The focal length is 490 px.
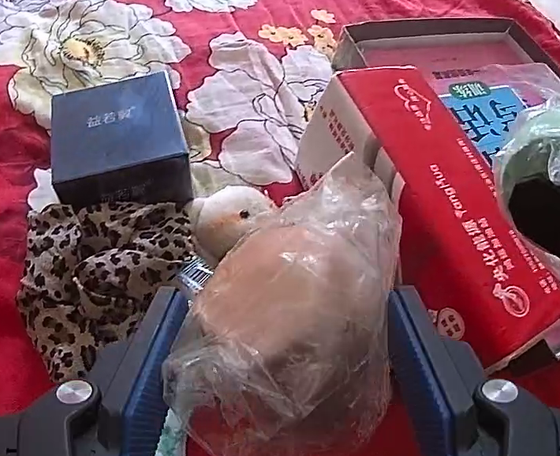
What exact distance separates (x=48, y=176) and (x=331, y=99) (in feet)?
0.644

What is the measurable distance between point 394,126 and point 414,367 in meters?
0.180

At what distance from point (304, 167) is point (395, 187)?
0.285 ft

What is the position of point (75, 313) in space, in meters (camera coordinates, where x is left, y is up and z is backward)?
(0.098, -0.043, -0.218)

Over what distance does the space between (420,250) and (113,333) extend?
15.2cm

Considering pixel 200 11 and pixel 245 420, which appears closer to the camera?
pixel 245 420

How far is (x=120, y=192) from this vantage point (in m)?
0.247

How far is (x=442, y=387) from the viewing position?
0.082m

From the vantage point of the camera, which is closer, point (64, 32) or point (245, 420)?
point (245, 420)

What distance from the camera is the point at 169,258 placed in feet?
0.777

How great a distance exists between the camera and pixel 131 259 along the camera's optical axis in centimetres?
22.2

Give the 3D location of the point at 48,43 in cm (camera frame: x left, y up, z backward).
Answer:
(19.6, 14.9, -35.2)

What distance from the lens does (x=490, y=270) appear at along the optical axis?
214 mm

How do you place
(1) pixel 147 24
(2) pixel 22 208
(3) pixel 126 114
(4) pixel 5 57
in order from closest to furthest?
(3) pixel 126 114 → (2) pixel 22 208 → (4) pixel 5 57 → (1) pixel 147 24

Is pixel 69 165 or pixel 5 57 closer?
pixel 69 165

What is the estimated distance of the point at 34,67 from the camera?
1.108 ft

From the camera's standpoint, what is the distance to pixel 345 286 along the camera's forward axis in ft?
0.332

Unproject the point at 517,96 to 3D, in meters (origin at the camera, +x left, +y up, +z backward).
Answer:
(-0.234, 0.125, -0.423)

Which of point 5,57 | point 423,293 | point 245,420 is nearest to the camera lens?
point 245,420

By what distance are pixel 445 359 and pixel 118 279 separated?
167 mm

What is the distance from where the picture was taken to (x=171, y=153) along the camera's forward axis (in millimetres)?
243

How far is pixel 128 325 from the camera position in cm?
22.3

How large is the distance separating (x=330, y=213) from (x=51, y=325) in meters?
0.171
